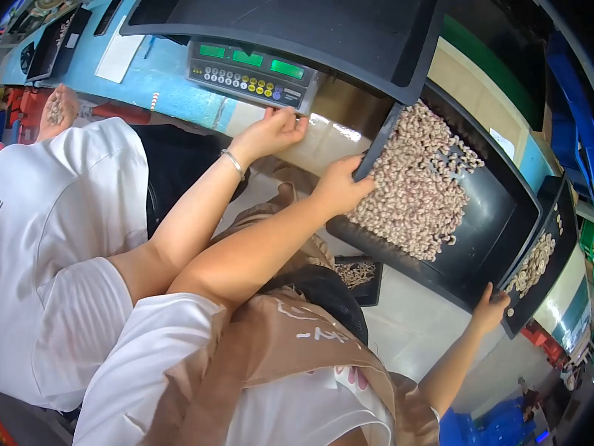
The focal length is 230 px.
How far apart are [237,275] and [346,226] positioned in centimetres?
23.1

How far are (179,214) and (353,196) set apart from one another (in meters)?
0.252

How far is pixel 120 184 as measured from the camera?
0.257m

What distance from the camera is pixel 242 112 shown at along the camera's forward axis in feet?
1.346

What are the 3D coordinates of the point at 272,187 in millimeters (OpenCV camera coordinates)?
(-116, -170, 1086)

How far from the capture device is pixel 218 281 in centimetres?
25.0

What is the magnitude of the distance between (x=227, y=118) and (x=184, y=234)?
0.254m

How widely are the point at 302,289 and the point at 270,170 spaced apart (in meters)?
0.800

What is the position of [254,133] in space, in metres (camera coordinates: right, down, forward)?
(-0.060, -0.133, 0.316)

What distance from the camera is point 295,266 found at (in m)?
0.479

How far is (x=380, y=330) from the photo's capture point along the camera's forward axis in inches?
53.73

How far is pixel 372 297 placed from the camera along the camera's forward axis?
1.274 m

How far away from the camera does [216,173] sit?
32.0 centimetres

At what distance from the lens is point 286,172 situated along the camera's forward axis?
1.072m

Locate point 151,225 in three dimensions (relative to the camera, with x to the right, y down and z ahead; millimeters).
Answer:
(-249, 2, 336)

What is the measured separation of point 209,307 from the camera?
196 mm

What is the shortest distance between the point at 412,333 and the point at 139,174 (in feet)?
5.697
